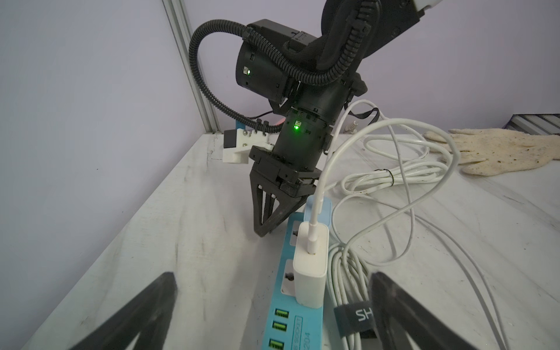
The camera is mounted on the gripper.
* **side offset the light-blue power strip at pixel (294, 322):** Right 1.5 centimetres.
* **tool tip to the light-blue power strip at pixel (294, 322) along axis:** 3.5 centimetres.
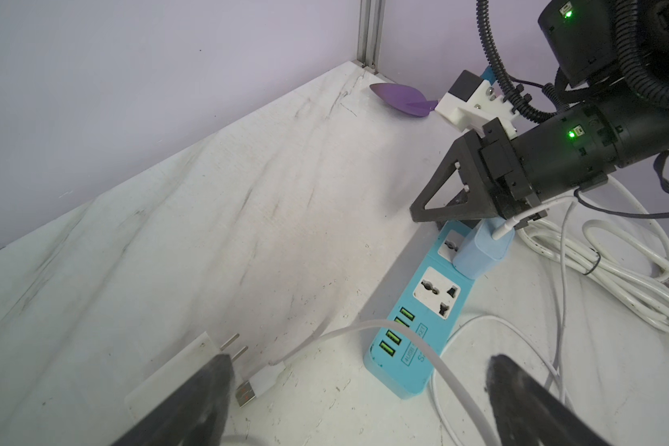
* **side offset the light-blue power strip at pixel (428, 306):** Right 5.6 centimetres.
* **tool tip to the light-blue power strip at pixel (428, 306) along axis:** 12.1 centimetres.
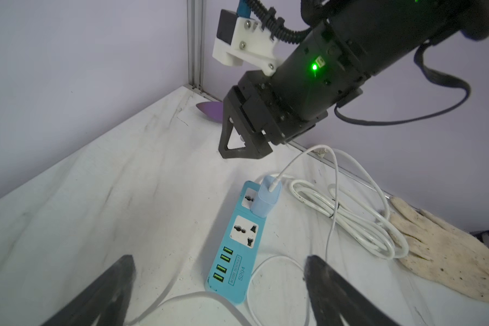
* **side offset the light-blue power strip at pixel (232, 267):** Right 1.2 centimetres.
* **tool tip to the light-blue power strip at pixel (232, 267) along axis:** 9.4 centimetres.
